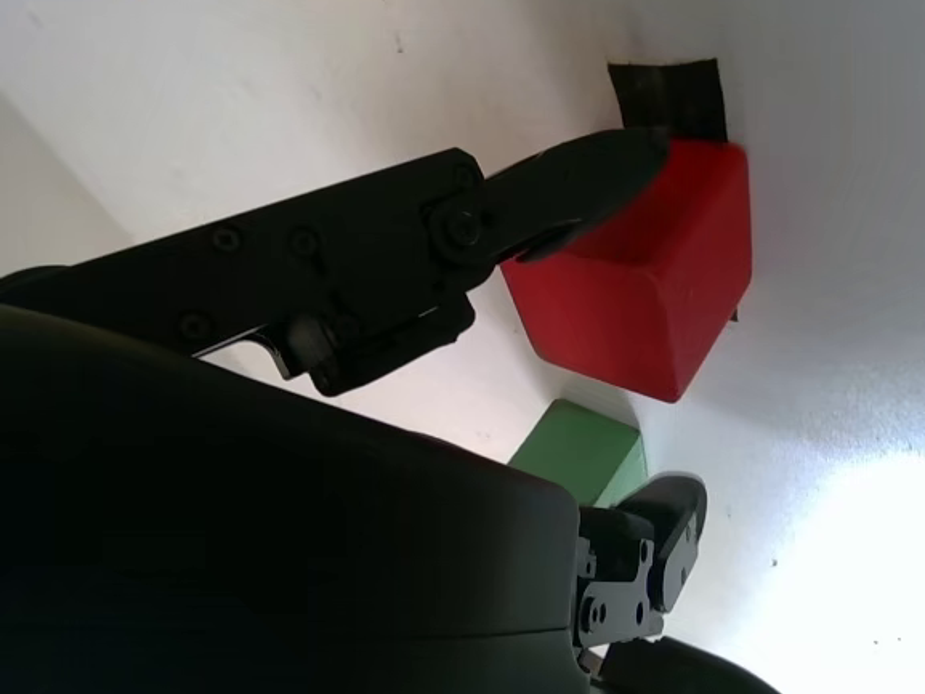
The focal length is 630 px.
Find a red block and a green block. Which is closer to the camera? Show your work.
Red block: pixel (629, 310), depth ≈ 14.2 cm
Green block: pixel (579, 447), depth ≈ 29.0 cm
Comparison: 14.2 < 29.0
Closer to the camera: red block
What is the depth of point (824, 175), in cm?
14.8
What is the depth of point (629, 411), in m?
0.279
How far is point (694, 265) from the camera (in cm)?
14.2
